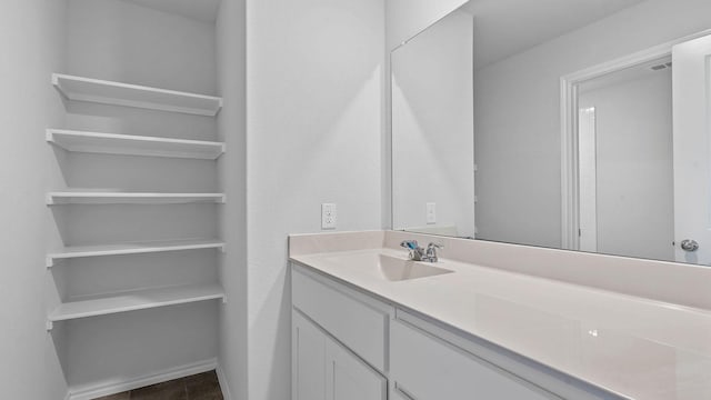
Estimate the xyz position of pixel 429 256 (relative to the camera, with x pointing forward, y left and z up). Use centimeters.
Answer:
(143, -31, -24)

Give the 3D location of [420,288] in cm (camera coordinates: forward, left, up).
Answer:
(100, -19, -26)

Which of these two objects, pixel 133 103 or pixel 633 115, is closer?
pixel 633 115

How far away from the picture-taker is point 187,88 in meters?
2.40

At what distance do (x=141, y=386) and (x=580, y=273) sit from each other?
99.4 inches

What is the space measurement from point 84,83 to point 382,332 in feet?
6.82

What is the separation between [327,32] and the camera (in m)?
1.71

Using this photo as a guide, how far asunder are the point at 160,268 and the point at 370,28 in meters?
2.01

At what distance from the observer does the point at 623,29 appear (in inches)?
38.1

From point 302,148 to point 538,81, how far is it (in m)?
1.01

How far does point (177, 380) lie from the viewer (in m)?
2.24

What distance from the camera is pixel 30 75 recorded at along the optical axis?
4.87ft

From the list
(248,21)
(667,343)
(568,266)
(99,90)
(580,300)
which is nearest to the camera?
(667,343)

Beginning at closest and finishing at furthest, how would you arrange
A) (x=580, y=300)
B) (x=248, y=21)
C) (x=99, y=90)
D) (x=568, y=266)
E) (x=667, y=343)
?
(x=667, y=343) → (x=580, y=300) → (x=568, y=266) → (x=248, y=21) → (x=99, y=90)

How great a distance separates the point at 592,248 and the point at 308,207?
3.72 feet

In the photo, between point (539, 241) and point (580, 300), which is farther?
point (539, 241)

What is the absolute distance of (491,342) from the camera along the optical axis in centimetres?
62

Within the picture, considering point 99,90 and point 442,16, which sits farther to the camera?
point 99,90

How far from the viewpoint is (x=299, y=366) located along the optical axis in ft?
4.84

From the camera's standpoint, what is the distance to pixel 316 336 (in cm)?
132

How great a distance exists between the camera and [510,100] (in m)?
1.30

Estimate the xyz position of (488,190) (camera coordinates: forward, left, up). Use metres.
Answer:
(1.37, -0.53, 0.04)

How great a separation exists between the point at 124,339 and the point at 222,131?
1469mm
